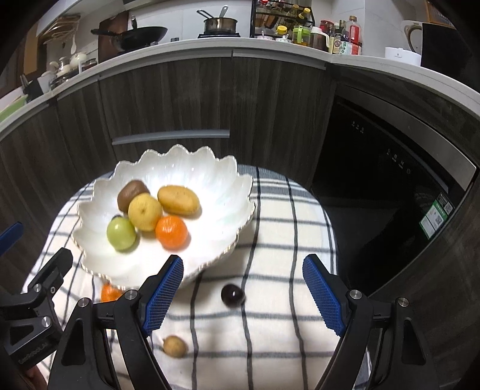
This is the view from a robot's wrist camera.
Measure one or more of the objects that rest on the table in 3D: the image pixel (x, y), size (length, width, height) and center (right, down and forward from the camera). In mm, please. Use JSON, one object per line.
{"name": "dark purple round fruit", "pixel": [232, 295], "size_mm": [26, 23, 23], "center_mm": [-10, 120, 194]}

